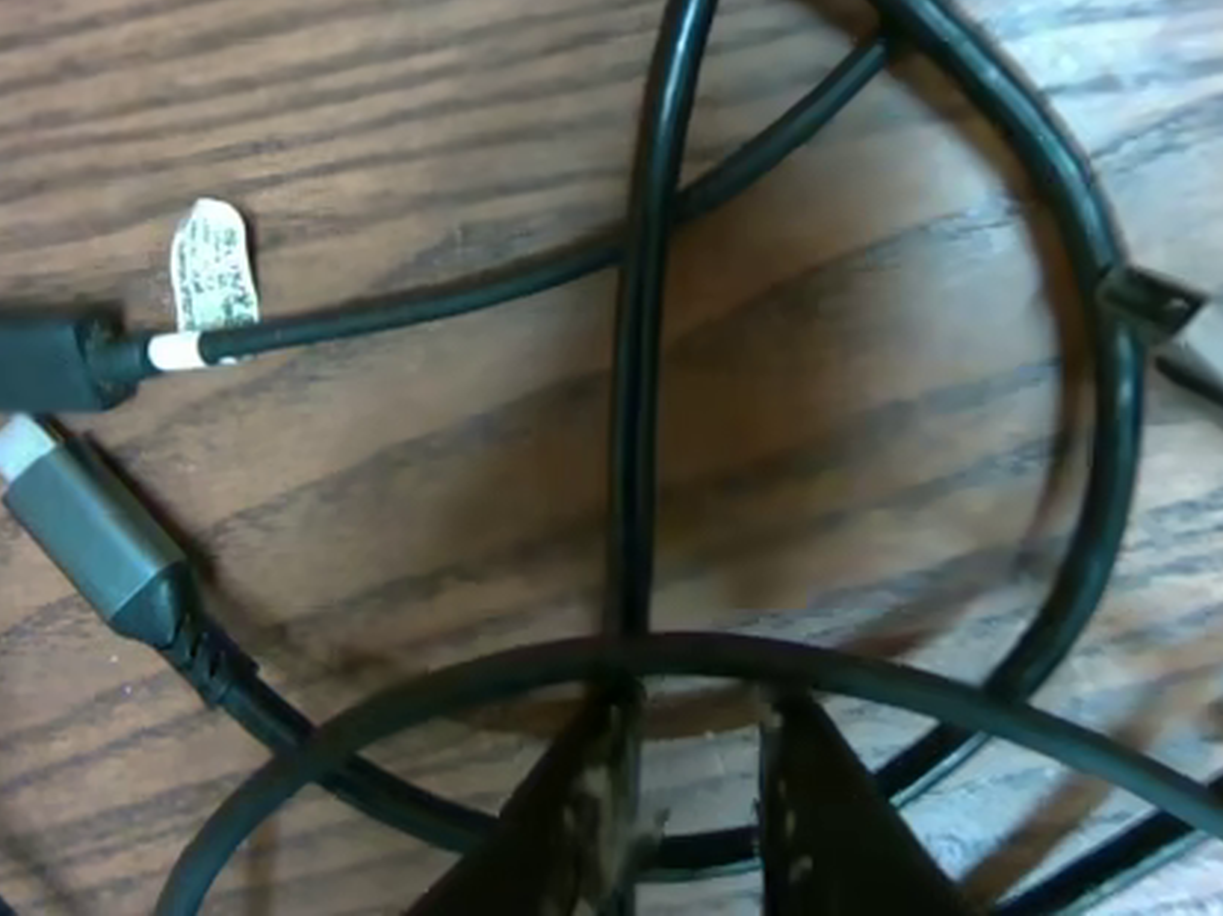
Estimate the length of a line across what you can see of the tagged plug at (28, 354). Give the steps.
True size ~ 1.3 cm
Edges: (28, 302), (28, 412)
Size in pixels = 412 - 302 = 110 px
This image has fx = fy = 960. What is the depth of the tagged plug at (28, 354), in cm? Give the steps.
Distance from the camera = focal length * true size / size in pixels = 960 * 1.3 / 110 = 11.3 cm
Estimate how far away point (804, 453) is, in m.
0.11
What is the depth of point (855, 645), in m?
0.11
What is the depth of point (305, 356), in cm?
11.3
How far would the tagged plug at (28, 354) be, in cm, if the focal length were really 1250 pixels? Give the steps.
Distance from the camera = focal length * true size / size in pixels = 1250 * 1.3 / 110 = 14.8 cm
